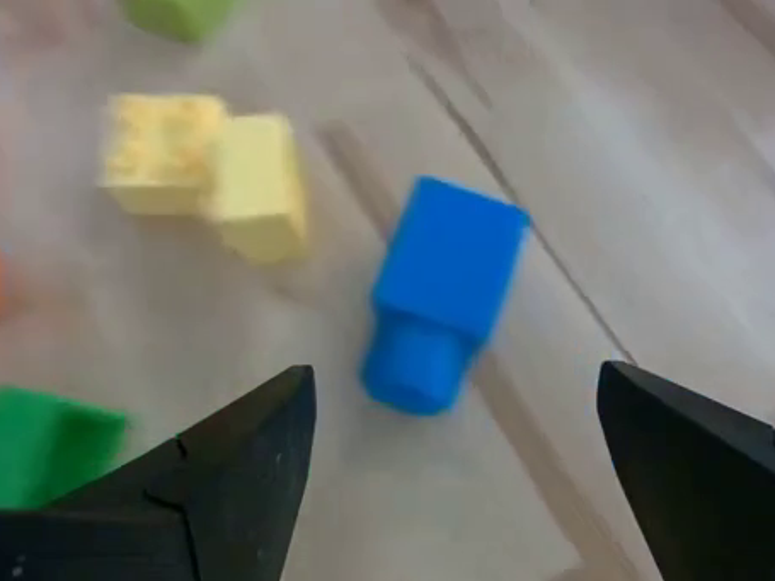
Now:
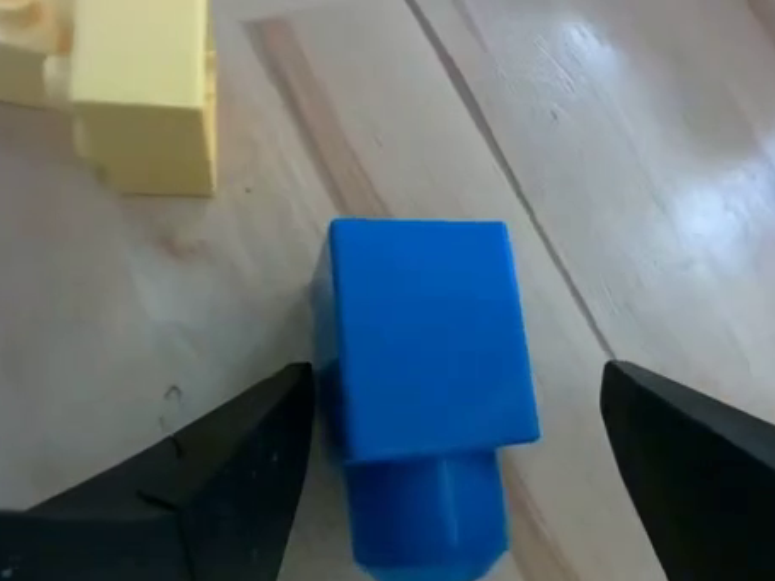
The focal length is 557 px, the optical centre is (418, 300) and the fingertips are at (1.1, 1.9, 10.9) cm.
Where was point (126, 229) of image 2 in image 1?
[257, 285]
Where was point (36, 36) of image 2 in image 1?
[193, 178]
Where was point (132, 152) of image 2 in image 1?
[254, 240]
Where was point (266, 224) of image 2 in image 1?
[343, 267]
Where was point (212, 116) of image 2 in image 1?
[299, 209]
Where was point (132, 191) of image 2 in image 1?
[257, 261]
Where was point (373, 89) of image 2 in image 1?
[410, 160]
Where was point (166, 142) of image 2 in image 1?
[273, 232]
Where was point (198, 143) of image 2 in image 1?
[290, 231]
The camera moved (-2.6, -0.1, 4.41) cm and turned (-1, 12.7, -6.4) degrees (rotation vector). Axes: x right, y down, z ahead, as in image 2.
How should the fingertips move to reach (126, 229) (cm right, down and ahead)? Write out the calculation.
Same point in image 1: (257, 285)
Lens distortion: small
With the camera's turn undone = (257, 285) rotated by (1, -12.7, 6.4) degrees = (115, 246)
Shift in y = 246 - 229 = 17 px
Pixels from centre = 246 - 300 = -54 px
Depth = (focal length * move down - pixels from centre * move ahead) / shift = (557 * (-0.1) - (-54) * 4.41) / 17 = (-55.7 - (-238.14)) / 17 = 182.44 / 17 = 10.7 cm
Right of the camera = (x - centre x) * depth / focal length = (126 - 418) * 10.7 / 557 = -5.6 cm
Down from the camera = (y - centre y) * depth / focal length = (229 - 300) * 10.7 / 557 = -1.4 cm
From the fingertips = (right, down, depth) - fingertips = (-5.6, -1.4, 10.7) - (1.1, 1.9, 10.9) = (-6.7, -3.3, -0.2) cm
Between the fingers? no
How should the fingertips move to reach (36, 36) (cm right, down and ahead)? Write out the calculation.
Same point in image 1: (193, 178)
Lens distortion: small
With the camera's turn undone = (193, 178) rotated by (1, -12.7, 6.4) degrees = (50, 117)
Shift in y = 117 - 36 = 81 px
Pixels from centre = 117 - 300 = -183 px
Depth = (focal length * move down - pixels from centre * move ahead) / shift = (557 * (-0.1) - (-183) * 4.41) / 81 = (-55.7 - (-807.03)) / 81 = 751.33 / 81 = 9.3 cm
Right of the camera: about -6.5 cm
Down from the camera: about -4.5 cm
From the fingertips = (right, down, depth) - fingertips = (-6.5, -4.5, 9.3) - (1.1, 1.9, 10.9) = (-7.6, -6.4, -1.6) cm
Between the fingers? no
